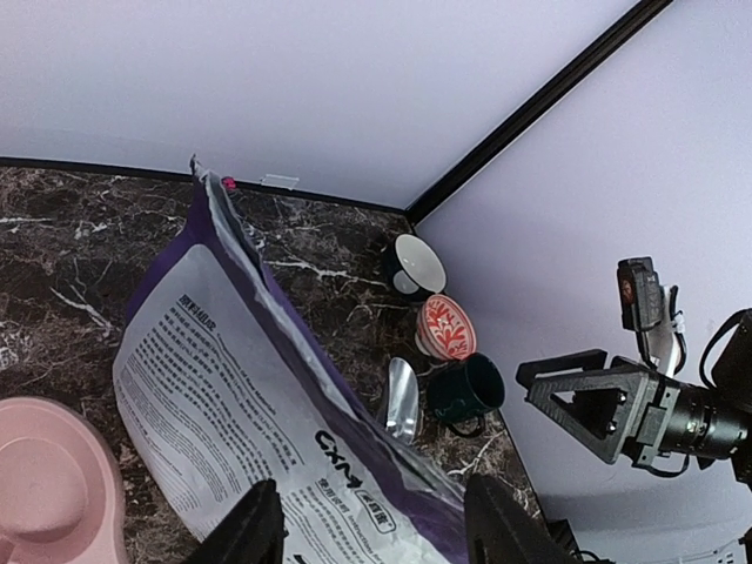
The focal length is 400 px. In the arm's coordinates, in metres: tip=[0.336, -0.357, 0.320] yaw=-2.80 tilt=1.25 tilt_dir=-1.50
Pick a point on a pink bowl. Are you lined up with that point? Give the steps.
Pink bowl: at (61, 487)
Where the gripper would land if lowered vertically: (158, 534)
Error right in the image ≈ -0.093 m
Error up in the image ≈ 0.014 m
Image right, in the arm's axes = (cos(yaw), sin(yaw)) = (cos(-2.80), sin(-2.80)) = (-0.942, -0.335)
Image up, in the arm's axes = (-sin(yaw), cos(yaw)) = (0.335, -0.942)
Move = error right * image right + error up * image up = -0.093 * (-0.942, -0.335) + 0.014 * (0.335, -0.942) = (0.092, 0.018) m
Target = tip + move = (0.336, -0.357) + (0.092, 0.018) = (0.428, -0.339) m
Distance to move = sqrt(0.092^2 + 0.018^2) = 0.094 m
Lined up (within 0.02 m)? 0.094 >= 0.02, so no
